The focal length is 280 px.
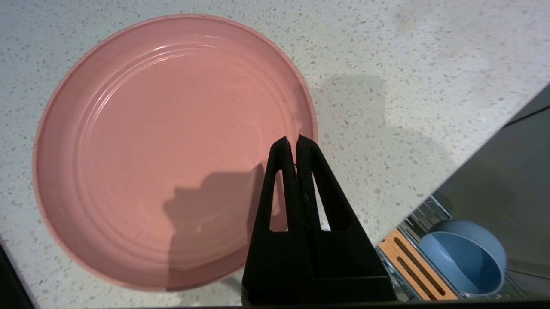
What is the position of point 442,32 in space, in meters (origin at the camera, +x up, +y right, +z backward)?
(0.105, 0.139, -0.230)

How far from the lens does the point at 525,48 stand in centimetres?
22.2

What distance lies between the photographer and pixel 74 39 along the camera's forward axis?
9.90 inches

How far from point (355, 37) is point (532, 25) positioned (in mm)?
143

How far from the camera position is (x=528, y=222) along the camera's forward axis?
448 mm

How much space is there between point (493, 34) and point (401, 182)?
0.492ft

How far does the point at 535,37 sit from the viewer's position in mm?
224

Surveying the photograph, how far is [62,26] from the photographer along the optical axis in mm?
256

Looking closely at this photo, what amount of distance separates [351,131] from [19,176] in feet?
0.880

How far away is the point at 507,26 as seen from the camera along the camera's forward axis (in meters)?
0.228

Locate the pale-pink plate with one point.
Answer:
(172, 150)

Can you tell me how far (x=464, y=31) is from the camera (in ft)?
0.753

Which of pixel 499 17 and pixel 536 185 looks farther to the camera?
pixel 536 185

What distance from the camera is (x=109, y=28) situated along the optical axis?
252 millimetres

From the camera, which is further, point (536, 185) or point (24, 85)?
point (536, 185)

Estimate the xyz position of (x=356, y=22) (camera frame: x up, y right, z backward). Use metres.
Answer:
(0.116, 0.069, -0.238)

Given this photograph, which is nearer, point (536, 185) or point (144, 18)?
point (144, 18)

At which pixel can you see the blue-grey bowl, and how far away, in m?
(464, 257), 0.445 m

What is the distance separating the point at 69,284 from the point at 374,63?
0.286m
